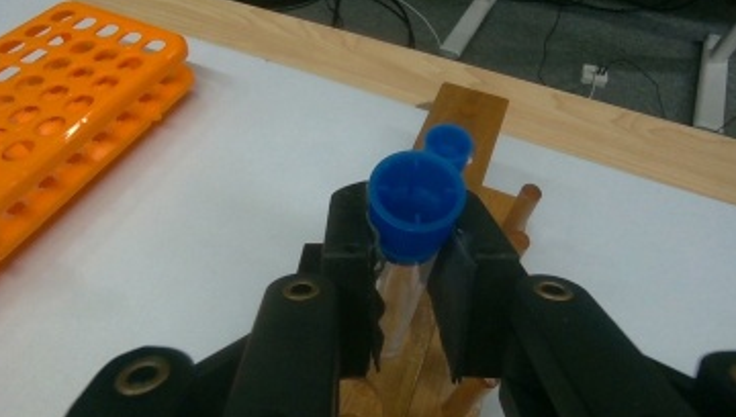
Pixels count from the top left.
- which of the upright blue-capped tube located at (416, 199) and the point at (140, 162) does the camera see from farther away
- The point at (140, 162)
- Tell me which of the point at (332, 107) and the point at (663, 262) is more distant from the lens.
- The point at (332, 107)
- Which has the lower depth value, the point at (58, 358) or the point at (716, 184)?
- The point at (58, 358)
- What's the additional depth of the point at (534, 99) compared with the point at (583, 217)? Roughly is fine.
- Around 10 centimetres
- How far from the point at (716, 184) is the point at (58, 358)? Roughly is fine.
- Around 44 centimetres
